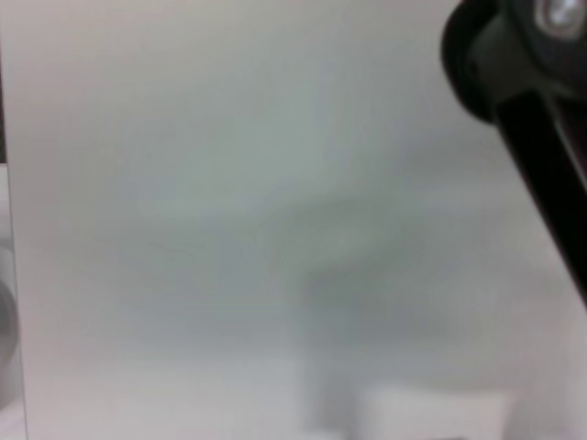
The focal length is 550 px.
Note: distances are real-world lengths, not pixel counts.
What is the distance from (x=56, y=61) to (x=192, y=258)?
9.0 cm

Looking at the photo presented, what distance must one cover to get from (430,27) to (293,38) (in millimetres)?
49

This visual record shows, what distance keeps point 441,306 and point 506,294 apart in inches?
0.89

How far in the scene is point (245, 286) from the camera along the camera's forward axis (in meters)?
0.20

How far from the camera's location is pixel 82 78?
0.685ft

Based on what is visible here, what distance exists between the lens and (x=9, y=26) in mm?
212

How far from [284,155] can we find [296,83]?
2.7 cm

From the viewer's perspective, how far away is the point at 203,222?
0.20 m

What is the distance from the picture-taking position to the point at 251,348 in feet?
0.65

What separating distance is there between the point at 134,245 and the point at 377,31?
11.8 centimetres

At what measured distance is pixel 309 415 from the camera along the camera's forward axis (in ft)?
0.64

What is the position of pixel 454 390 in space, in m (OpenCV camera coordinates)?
(0.053, 0.058, 0.193)

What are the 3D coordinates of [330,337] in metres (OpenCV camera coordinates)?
(0.011, 0.041, 0.197)

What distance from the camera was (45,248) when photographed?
206 mm

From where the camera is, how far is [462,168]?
0.647 feet

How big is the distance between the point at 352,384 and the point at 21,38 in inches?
6.98

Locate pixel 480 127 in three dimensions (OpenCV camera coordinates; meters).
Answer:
(0.064, -0.033, 0.198)

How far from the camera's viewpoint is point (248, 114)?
0.20 m
